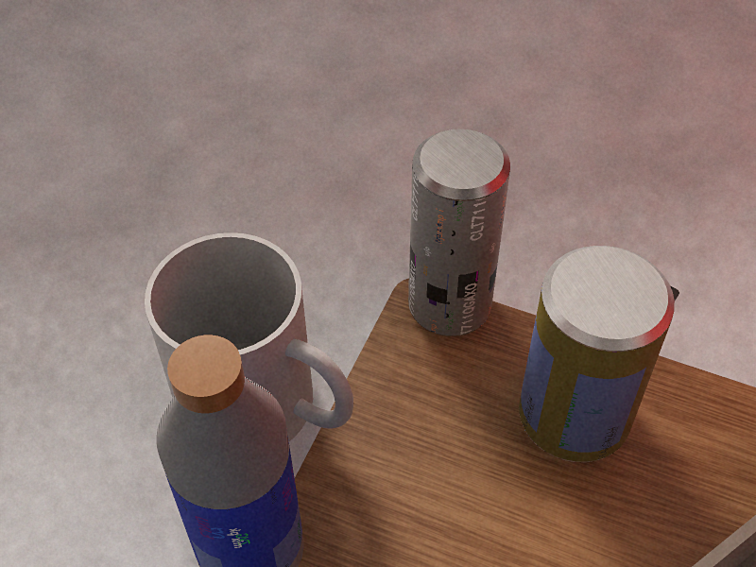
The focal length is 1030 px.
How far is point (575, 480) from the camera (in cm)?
58.7
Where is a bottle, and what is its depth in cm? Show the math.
Pixel: (229, 460)
Edge pixels: (162, 464), (288, 445)
Span in the image = √((288 - 162)² + (464 - 445)²) = 127 px
Actual span ≈ 5.6 cm
Depth = focal length · actual span / span in the image = 1030 · 5.6 / 127 = 45.4 cm
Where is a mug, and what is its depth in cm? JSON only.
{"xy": [245, 312], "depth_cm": 61.7}
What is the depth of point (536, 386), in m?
0.56
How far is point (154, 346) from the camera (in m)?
0.65
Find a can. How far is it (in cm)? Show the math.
Pixel: (455, 230)
Edge pixels: (410, 231), (501, 234)
Span in the image = √((501 - 410)² + (234 - 231)²) = 91 px
Actual span ≈ 5.1 cm
Depth = focal length · actual span / span in the image = 1030 · 5.1 / 91 = 57.7 cm
